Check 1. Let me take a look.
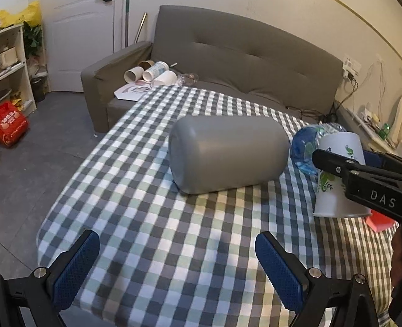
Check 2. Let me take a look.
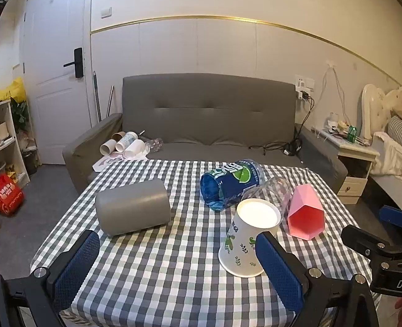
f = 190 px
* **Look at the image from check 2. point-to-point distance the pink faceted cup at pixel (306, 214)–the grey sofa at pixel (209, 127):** 0.986 m.
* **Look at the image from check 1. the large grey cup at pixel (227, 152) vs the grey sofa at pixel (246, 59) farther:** The grey sofa.
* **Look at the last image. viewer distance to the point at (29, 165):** 1.319 m.
